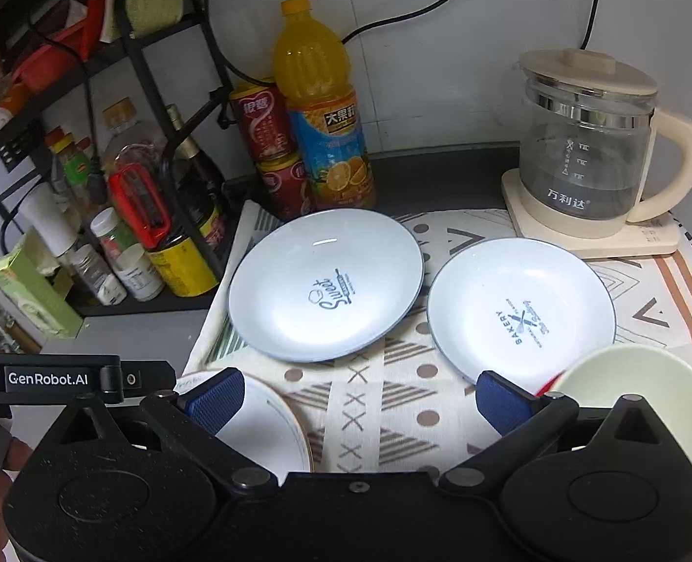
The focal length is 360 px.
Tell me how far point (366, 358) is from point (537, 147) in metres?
0.270

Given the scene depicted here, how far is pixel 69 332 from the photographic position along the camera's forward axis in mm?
446

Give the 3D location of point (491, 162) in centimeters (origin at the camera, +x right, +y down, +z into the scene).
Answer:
(20.0, -16.5, 45.9)

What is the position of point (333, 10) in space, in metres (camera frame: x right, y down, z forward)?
(-0.018, -0.321, 0.346)

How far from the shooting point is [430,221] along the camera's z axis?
0.432 m

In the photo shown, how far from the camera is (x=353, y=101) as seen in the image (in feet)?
1.225

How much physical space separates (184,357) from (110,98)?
1.321 feet

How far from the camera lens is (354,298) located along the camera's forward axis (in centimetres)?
38.0

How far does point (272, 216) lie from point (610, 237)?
41.1 centimetres

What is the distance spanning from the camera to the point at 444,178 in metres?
0.472

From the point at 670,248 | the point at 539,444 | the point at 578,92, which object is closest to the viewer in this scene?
the point at 539,444

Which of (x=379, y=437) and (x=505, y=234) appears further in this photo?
(x=505, y=234)

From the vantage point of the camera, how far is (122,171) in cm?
30.1

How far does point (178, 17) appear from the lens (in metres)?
0.297

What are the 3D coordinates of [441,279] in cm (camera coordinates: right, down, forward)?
(8.9, -0.1, 33.4)

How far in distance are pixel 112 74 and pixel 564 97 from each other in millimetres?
573

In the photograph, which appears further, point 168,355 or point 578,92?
point 168,355

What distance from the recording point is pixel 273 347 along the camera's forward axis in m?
0.342

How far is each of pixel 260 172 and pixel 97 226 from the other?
224 millimetres

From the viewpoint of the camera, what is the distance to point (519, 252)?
1.120ft

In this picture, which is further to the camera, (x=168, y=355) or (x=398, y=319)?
(x=168, y=355)

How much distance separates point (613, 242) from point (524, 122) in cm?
16.3

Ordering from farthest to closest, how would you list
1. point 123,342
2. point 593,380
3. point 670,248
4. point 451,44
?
1. point 123,342
2. point 451,44
3. point 670,248
4. point 593,380
